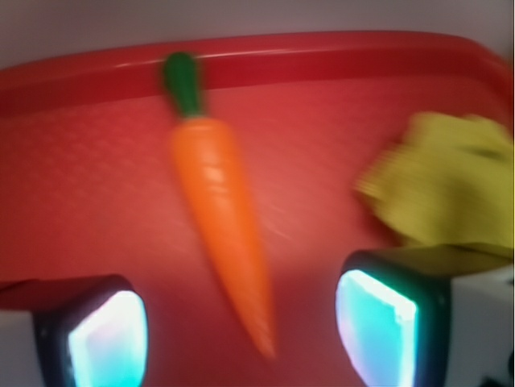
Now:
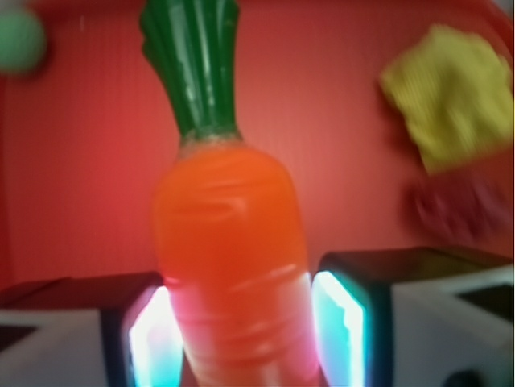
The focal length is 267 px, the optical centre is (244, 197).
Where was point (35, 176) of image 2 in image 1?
out of view
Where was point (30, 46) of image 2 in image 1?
out of view
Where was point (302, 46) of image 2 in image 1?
[246, 154]
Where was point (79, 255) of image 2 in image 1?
out of view
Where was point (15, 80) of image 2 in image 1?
out of view
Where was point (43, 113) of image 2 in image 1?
out of view
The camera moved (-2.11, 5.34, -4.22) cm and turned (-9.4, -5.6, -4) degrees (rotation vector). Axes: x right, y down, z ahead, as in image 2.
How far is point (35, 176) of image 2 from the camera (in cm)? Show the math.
Match in image 1: out of view, so can't triangulate
Depth ≈ 16.5 cm
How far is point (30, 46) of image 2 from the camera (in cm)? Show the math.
Match in image 1: out of view, so can't triangulate
Depth ≈ 15.2 cm
